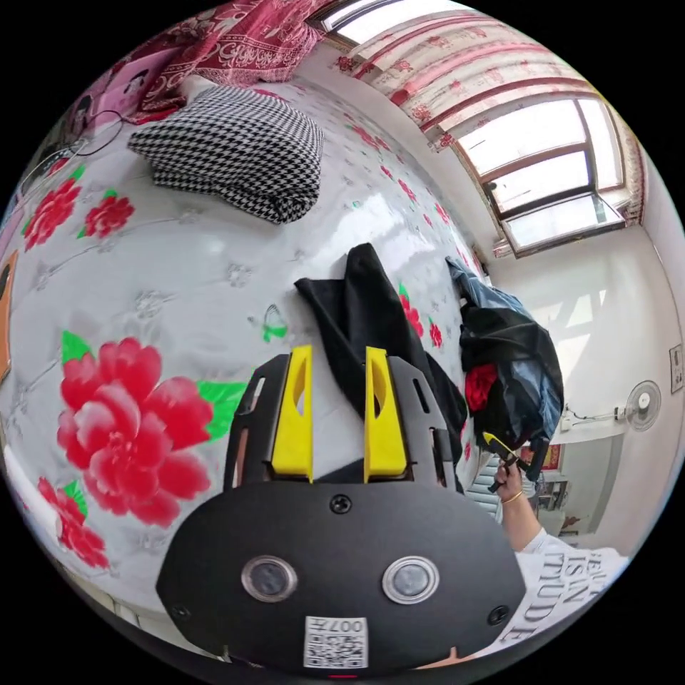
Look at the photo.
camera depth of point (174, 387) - 0.17 metres
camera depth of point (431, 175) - 1.14 metres
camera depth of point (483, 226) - 1.51 metres
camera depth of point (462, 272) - 0.81 metres
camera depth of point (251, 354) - 0.23 metres
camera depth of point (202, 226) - 0.21 metres
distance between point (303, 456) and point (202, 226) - 0.31 metres
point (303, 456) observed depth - 0.06 metres
